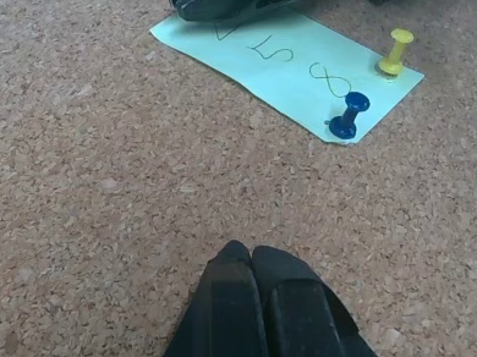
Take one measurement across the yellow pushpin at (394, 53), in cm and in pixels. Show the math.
Physical size ≈ 1.4 cm
Edge pixels: (387, 75), (403, 29)
Size in pixels = √((403 - 387)² + (75 - 29)²) = 49 px
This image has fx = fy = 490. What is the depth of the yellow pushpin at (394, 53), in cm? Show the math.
Distance from the camera = focal length × physical size / size in pixels = 490 × 1.4 / 49 = 14.0 cm
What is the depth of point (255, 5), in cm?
15.6
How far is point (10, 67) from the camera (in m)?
0.14
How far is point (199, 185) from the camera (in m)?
0.12
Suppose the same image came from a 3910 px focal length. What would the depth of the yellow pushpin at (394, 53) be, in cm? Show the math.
Distance from the camera = focal length × physical size / size in pixels = 3910 × 1.4 / 49 = 111.7 cm
